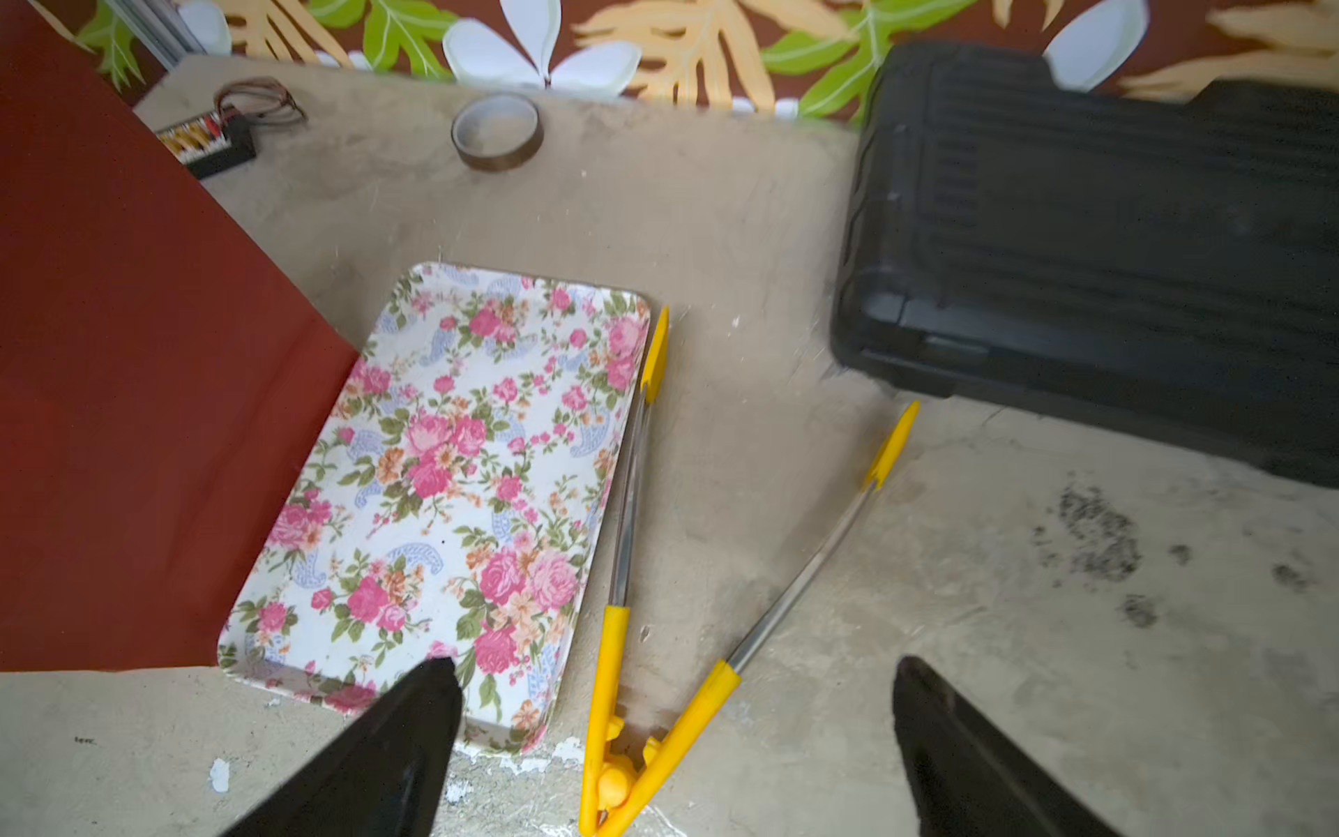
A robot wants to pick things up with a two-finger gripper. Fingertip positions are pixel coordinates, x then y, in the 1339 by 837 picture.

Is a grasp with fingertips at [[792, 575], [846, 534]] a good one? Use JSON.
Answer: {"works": false, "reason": "too_narrow"}

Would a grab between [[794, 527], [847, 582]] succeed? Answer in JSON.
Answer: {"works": true}

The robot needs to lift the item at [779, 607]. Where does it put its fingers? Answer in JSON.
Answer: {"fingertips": [[810, 524], [849, 557]]}

